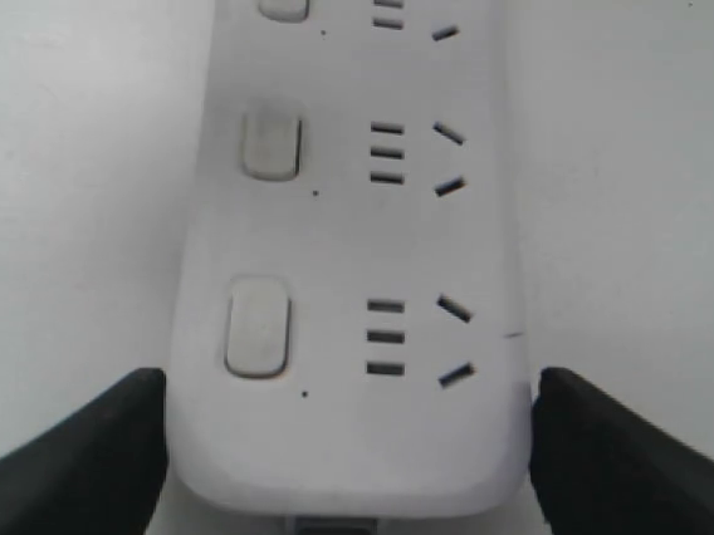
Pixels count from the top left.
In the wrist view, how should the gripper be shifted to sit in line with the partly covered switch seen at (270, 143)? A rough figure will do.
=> Left 2 cm, then up 5 cm
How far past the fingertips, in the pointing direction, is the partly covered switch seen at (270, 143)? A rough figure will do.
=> 3 cm
